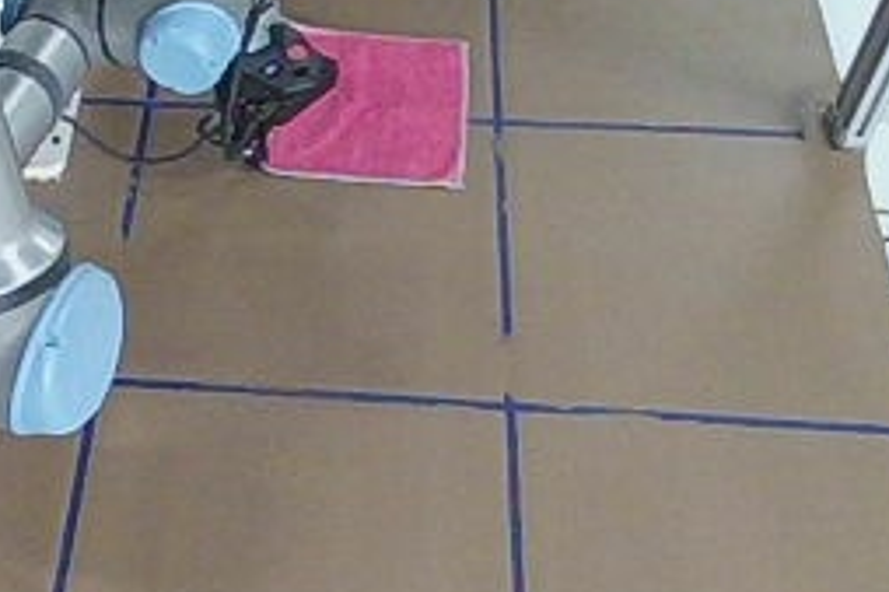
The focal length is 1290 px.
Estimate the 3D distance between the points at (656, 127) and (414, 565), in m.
0.639
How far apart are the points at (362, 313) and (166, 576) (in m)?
0.353
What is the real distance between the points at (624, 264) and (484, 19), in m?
0.409
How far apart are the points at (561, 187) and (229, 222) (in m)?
0.364
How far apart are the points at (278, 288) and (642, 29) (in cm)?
61.1
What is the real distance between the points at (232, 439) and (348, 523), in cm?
13.9
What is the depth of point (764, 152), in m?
1.438
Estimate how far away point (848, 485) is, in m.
1.184
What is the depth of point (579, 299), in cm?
130.9
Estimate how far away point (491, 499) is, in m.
1.179
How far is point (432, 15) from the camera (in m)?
1.574
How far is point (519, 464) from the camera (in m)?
1.194
